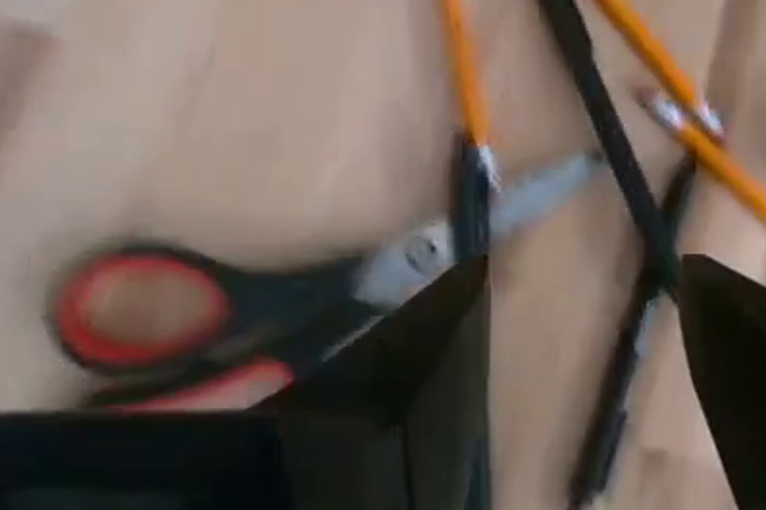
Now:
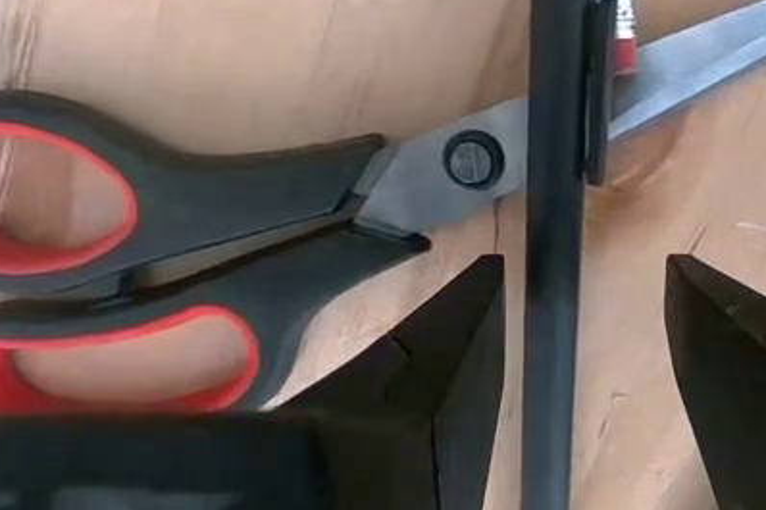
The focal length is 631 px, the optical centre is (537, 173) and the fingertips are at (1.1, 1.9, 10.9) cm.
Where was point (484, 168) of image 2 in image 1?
[425, 255]
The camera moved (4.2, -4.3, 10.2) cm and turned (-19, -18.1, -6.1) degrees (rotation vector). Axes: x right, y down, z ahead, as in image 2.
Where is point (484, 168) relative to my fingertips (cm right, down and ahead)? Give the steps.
In image 1: (425, 255)
Lens distortion: small
With the camera's turn undone = (425, 255) rotated by (19, 18.1, 6.1) degrees = (631, 41)
Parallax in x = 631 - 484 = 147 px
Pixels from centre = 631 - 537 = 94 px
Depth = (focal length * move right - pixels from centre * move ahead) / parallax = (631 * 4.2 - 94 * 10.2) / 147 = (2650.2 - 958.8) / 147 = 1691.4 / 147 = 11.5 cm
Right of the camera = (x - centre x) * depth / focal length = (484 - 537) * 11.5 / 631 = -1.0 cm
Down from the camera = (y - centre y) * depth / focal length = (168 - 173) * 11.5 / 631 = -0.1 cm
From the fingertips = (right, down, depth) - fingertips = (-1.0, -0.1, 11.5) - (1.1, 1.9, 10.9) = (-2.1, -2.0, 0.6) cm
Would the fingertips close on that exact spot? maybe
